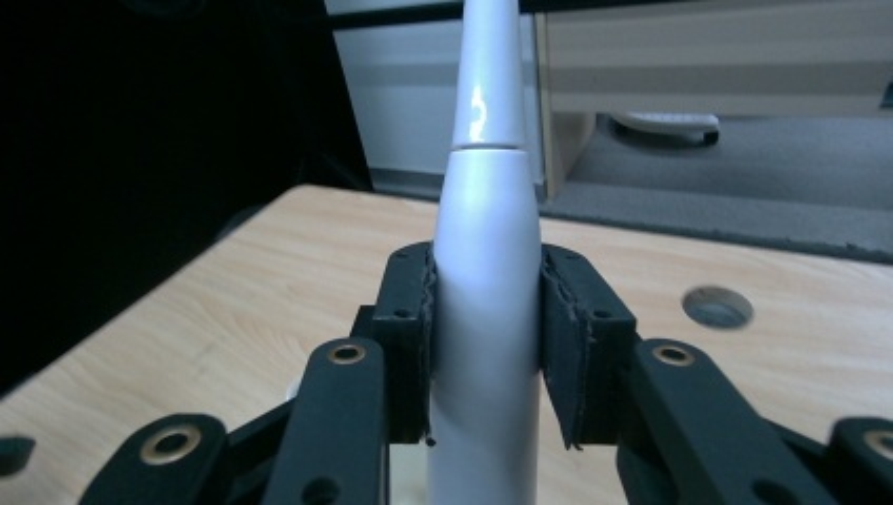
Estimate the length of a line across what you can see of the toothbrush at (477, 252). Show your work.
Actual span ≈ 2.2 cm
Endpoints: (434, 251), (539, 254)
Apparent span = √((539 - 434)² + (254 - 251)²) = 105 px
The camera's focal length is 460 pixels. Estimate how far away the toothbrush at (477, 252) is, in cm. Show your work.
Depth = focal length · actual span / apparent span = 460 · 2.2 / 105 = 9.6 cm
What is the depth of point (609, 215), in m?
1.459
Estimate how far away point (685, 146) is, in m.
1.723
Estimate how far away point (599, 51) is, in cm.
122.6
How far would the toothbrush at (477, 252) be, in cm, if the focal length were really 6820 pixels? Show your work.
Depth = focal length · actual span / apparent span = 6820 · 2.2 / 105 = 142.9 cm
